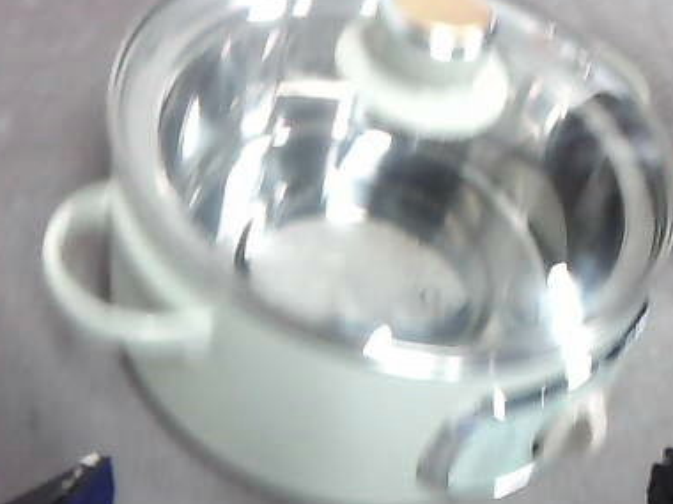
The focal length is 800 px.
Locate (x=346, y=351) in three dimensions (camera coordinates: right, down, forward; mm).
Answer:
(3, 33, 267)

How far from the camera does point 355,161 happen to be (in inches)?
17.52

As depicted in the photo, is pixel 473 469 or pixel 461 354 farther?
pixel 473 469

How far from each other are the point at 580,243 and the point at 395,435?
0.15 metres

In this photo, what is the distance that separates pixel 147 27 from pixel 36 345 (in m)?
0.17

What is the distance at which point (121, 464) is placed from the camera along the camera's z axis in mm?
372

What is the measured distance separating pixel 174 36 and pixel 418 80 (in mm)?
116

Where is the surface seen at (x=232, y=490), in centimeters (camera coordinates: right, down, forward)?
(-4.8, 11.2, 37.2)

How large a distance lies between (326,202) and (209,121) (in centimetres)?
10.8

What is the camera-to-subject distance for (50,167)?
18.92 inches

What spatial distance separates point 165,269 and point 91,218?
4.2 centimetres

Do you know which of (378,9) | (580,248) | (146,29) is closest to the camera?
(378,9)

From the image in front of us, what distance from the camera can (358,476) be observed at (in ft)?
1.07

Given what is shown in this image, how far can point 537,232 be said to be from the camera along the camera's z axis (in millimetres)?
416

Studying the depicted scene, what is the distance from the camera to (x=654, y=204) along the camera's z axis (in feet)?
1.14

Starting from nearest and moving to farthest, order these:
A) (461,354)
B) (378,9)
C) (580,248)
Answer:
(461,354) → (378,9) → (580,248)

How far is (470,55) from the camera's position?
30.1cm

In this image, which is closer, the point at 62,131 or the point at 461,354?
the point at 461,354

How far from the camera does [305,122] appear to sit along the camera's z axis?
42.1cm

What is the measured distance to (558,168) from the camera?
0.40m

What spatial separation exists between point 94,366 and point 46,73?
0.725 feet

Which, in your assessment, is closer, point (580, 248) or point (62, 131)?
point (580, 248)

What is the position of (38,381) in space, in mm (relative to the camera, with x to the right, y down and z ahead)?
(-143, 62, 392)
